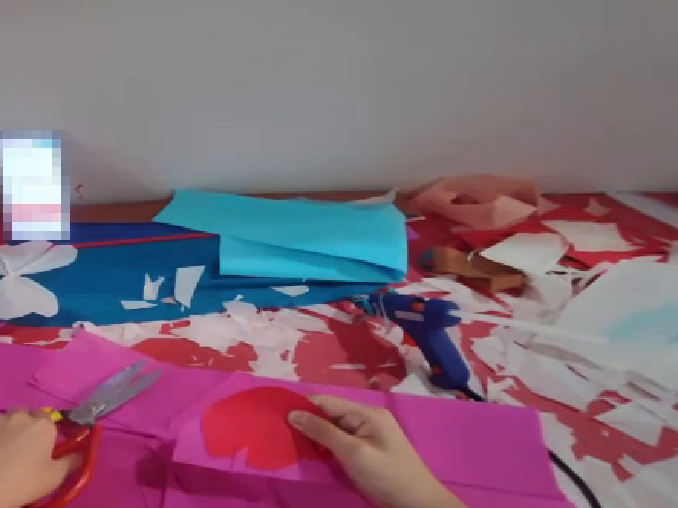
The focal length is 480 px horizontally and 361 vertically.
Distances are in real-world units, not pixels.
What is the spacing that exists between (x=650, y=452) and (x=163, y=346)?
15.82 inches

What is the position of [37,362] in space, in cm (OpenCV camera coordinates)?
(-26.8, 13.6, 38.6)

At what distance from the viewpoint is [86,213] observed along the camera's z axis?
558 millimetres

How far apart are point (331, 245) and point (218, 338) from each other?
199 millimetres

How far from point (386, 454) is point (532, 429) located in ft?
0.591

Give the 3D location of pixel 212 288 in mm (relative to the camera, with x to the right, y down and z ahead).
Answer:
(-126, 48, 522)

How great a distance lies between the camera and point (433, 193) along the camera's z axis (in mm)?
732

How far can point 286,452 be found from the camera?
0.344 meters

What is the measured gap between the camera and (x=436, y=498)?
13.09 inches

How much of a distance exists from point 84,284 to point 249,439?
276 millimetres

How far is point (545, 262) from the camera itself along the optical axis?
0.665 meters

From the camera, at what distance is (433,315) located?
0.470m

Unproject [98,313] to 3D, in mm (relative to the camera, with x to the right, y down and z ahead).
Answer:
(-231, 79, 449)

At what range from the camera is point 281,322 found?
19.95 inches

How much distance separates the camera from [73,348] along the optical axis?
41.4 cm

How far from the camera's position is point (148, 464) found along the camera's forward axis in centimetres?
34.1

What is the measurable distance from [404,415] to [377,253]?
23.1 cm
